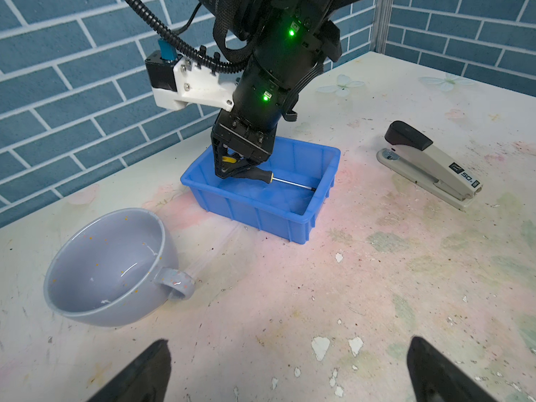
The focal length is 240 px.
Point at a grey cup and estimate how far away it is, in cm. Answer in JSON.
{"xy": [113, 276], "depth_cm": 30.3}
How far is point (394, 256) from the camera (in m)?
0.295
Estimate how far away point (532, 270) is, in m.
0.269
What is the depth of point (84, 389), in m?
0.240
